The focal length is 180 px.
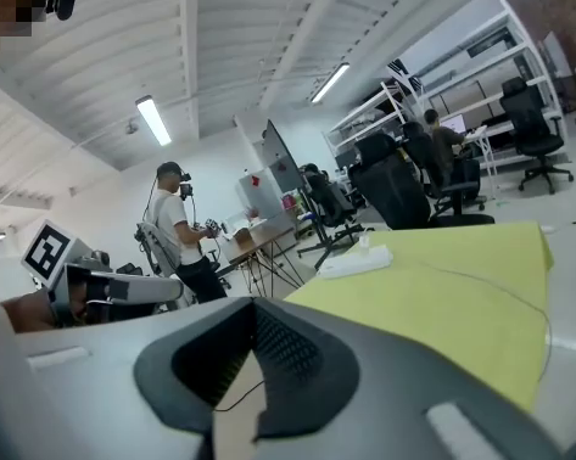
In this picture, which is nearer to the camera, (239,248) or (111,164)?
(239,248)

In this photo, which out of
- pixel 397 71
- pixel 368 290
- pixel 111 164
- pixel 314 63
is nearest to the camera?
pixel 368 290

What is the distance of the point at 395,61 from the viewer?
4.004m

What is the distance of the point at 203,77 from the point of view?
178.2cm

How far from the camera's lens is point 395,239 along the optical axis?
64.2cm

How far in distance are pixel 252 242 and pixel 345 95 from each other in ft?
14.300

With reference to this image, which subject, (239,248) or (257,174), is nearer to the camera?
(239,248)

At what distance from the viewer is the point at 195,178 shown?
119.52 inches

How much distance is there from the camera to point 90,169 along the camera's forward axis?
6.416 feet

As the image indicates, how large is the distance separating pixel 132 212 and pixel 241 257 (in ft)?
9.050

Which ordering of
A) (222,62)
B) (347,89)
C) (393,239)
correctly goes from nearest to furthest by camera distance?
(393,239) < (222,62) < (347,89)

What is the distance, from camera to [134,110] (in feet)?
5.181

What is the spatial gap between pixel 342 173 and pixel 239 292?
10.336 ft

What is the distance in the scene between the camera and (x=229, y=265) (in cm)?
335.8

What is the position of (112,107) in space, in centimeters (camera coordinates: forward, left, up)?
(129.0, 207.9, 145.5)

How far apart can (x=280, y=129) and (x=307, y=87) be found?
3.893ft

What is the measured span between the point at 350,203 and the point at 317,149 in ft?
8.032

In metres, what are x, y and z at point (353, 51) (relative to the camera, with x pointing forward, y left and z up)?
(2.524, -1.418, 3.293)

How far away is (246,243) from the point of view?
1670 millimetres

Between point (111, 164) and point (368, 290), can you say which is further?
point (111, 164)

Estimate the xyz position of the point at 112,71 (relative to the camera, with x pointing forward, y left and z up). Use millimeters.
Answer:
(884, 1680, 1555)

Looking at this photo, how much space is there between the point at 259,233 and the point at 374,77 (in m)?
4.372

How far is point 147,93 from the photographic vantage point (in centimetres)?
146.8
